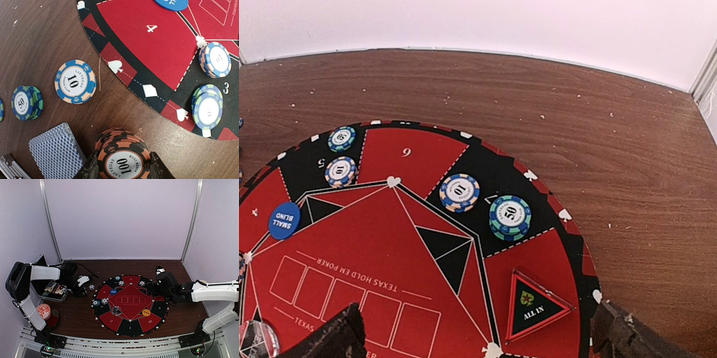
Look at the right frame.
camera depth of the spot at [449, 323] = 21.2 cm.
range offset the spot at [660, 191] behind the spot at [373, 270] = 5.5 cm.
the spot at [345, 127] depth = 33.6 cm.
